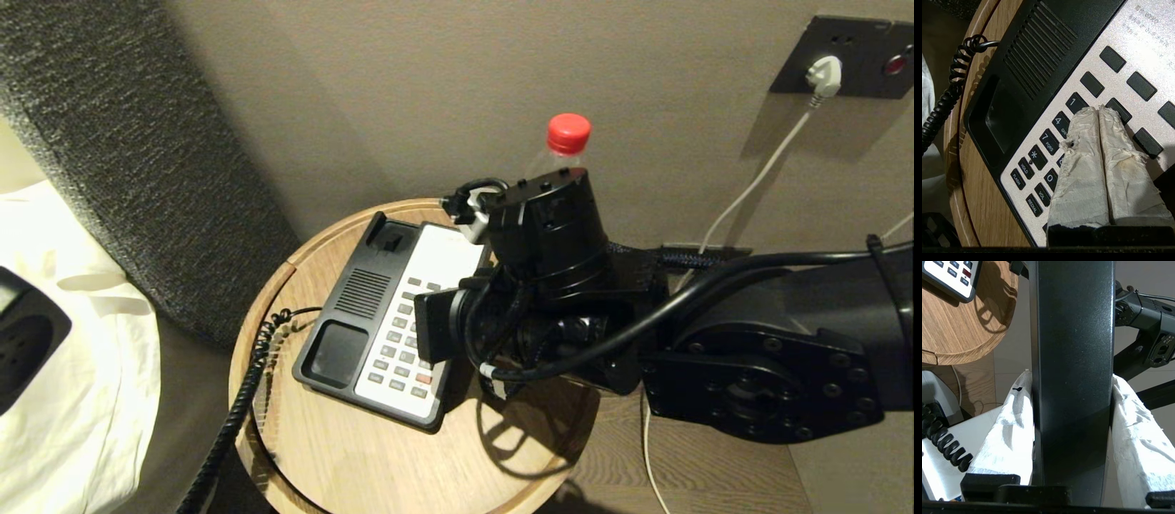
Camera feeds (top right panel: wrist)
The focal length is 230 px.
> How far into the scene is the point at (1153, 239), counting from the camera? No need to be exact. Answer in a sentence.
I'd say 0.06 m.
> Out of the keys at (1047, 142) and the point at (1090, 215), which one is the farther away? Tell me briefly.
the keys at (1047, 142)
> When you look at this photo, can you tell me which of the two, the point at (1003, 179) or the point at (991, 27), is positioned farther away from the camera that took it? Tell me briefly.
The point at (991, 27), I'd say.
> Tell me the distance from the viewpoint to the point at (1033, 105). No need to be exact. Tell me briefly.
About 0.16 m from the camera.
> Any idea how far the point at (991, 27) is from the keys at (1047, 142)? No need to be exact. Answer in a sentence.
They're about 0.17 m apart.
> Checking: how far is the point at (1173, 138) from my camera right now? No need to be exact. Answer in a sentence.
I'd say 0.10 m.
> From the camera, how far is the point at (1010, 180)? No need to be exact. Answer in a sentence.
It's 0.18 m away.
